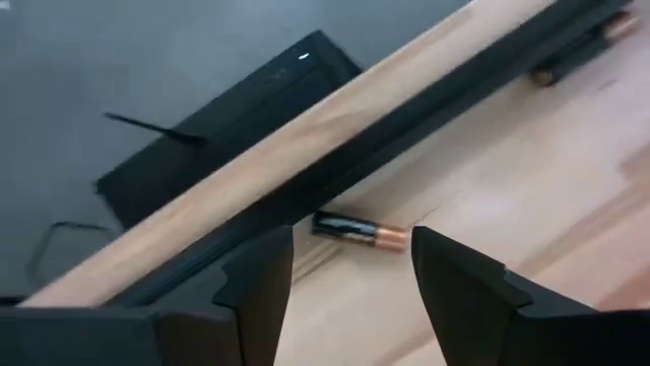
How far would the fingers have to move in a straight line to touch the loose battery at (x=358, y=233)? Answer: 57 mm
Is the black frame rail at (x=407, y=132) on the gripper's right or left side? Answer: right
how far ahead along the gripper direction is the black frame rail at (x=407, y=132) Answer: 58 mm
Vertically, in the tool's frame, how far is it from the tool tip's line to the black frame rail at (x=407, y=132)? Answer: up: 26 mm
